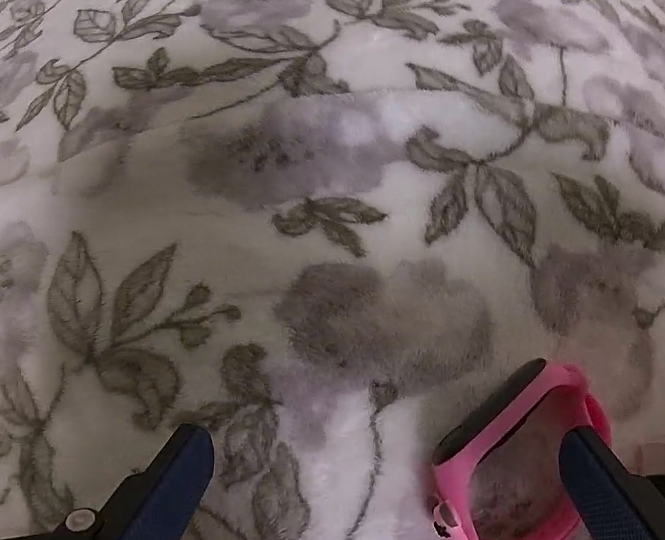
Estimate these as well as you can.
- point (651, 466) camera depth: 10 cm.
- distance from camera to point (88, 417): 12 cm.
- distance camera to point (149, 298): 14 cm.
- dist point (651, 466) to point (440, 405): 8 cm.
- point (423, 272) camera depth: 14 cm.
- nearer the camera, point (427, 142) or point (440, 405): Point (440, 405).
